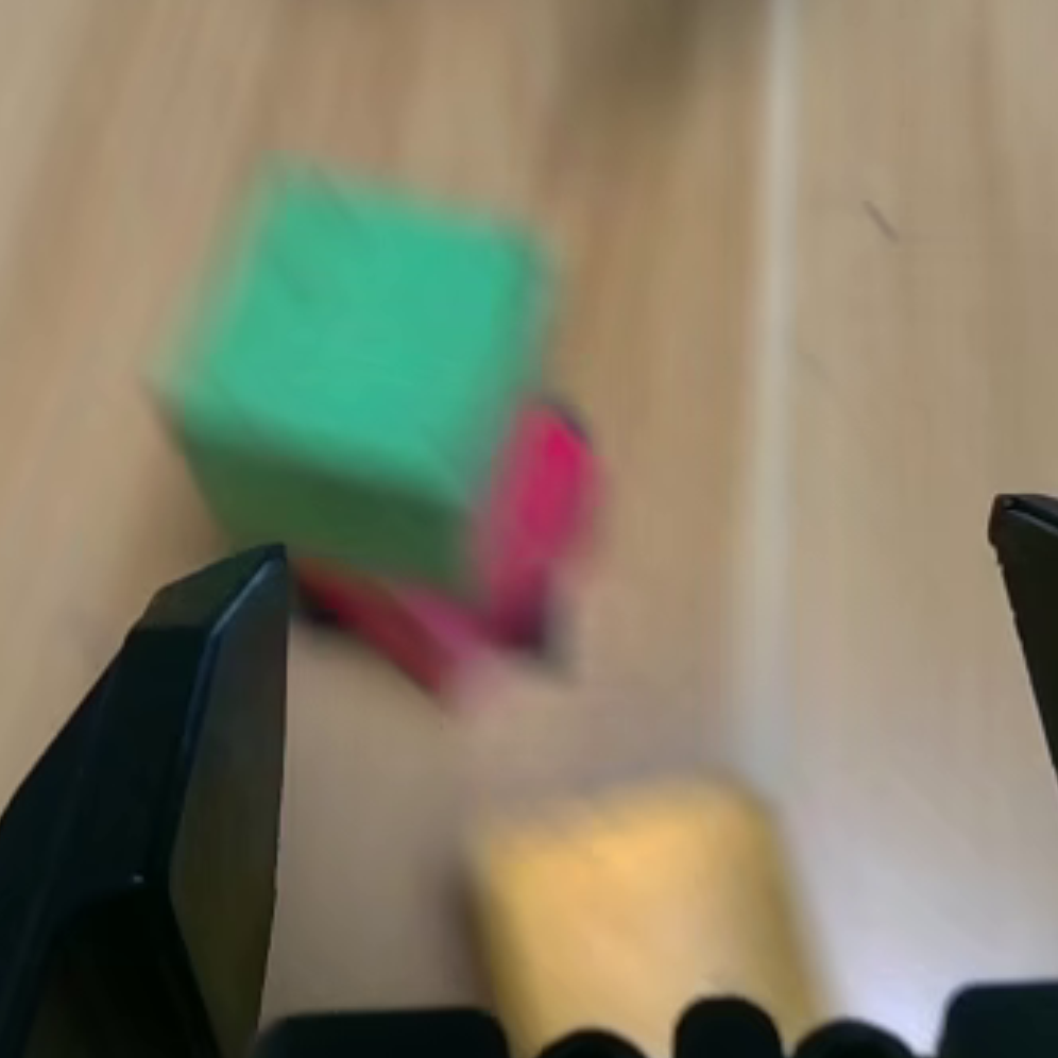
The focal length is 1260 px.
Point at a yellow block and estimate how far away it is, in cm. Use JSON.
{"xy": [629, 906], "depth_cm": 17.2}
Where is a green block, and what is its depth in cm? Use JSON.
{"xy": [352, 377], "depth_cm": 16.4}
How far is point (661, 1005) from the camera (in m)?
0.17
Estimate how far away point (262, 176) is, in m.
0.27
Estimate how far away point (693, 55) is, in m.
0.28
